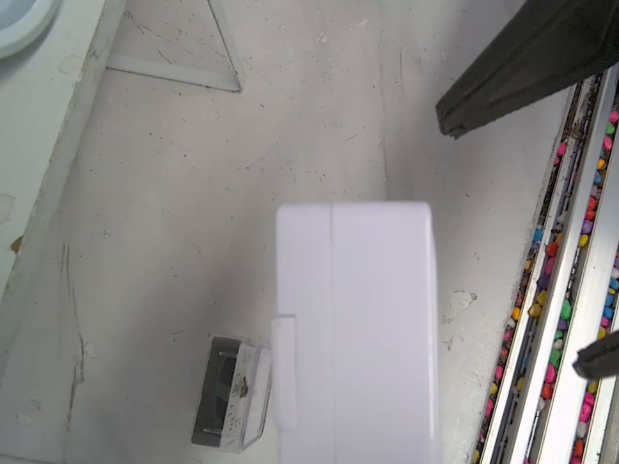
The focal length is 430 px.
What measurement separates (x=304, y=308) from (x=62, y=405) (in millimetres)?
300

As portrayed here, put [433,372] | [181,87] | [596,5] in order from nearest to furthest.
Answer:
1. [433,372]
2. [596,5]
3. [181,87]

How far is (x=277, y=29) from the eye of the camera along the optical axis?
15.01 inches

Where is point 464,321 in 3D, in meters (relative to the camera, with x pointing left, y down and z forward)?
(-0.115, 0.062, 0.303)

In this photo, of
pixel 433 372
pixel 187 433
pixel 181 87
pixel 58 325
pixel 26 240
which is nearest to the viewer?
pixel 433 372

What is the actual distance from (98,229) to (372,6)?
280 millimetres

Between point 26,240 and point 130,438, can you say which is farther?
point 130,438

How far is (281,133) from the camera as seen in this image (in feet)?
1.163

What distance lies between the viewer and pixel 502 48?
0.118 metres

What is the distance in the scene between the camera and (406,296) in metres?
0.078

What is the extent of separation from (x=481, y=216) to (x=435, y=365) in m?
0.272

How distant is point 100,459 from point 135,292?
0.344ft

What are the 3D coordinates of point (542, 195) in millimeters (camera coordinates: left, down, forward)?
(-188, -28, 325)

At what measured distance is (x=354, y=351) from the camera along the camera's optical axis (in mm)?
78

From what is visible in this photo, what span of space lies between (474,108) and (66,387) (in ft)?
1.028

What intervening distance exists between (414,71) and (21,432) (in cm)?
37.8

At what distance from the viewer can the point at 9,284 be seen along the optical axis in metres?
0.164

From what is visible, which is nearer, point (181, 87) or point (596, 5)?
point (596, 5)

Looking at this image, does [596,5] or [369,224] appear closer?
[369,224]

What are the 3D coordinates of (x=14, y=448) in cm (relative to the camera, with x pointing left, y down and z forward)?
(19.1, 13.5, 30.8)

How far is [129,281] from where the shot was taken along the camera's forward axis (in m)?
0.332

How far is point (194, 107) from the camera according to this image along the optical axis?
367 millimetres

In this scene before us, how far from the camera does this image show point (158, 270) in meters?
0.332
